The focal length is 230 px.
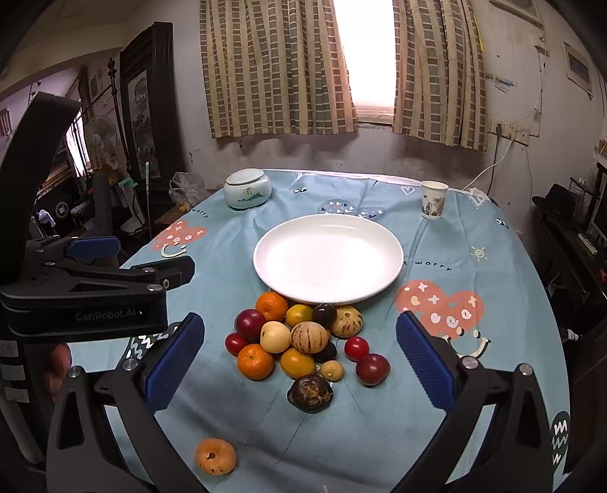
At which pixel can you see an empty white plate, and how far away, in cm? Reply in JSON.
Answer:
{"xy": [328, 292], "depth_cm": 35.0}

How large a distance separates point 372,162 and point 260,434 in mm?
1210

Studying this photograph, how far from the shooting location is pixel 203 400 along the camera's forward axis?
0.728ft

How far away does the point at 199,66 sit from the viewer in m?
1.065

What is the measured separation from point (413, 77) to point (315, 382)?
1.121m

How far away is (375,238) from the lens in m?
0.431

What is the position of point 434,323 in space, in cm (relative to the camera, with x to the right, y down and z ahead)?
(19.2, 10.8, 28.3)

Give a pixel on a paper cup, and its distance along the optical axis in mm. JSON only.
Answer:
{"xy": [433, 200], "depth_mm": 473}

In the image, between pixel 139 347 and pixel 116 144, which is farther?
pixel 116 144

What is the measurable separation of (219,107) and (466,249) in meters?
1.420

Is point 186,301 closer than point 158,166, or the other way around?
point 186,301

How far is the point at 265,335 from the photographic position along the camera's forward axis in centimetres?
25.0

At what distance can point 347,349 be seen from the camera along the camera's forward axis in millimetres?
260

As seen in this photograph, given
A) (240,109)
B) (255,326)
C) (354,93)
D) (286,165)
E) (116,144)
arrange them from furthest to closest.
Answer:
(116,144) → (286,165) → (240,109) → (354,93) → (255,326)

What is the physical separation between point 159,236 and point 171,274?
0.512 m

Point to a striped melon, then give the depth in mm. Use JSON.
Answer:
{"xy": [309, 336], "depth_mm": 234}

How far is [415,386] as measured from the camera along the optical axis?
0.219 metres

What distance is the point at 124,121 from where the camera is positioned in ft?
4.283

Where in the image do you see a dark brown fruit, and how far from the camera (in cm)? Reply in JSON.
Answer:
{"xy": [310, 393], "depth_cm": 21.1}

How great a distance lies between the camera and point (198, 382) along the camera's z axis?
242 mm

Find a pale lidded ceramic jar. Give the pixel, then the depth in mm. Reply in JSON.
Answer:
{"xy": [247, 189], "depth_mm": 582}

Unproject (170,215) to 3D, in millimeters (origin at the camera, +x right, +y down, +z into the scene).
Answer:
(-820, -202, 1294)
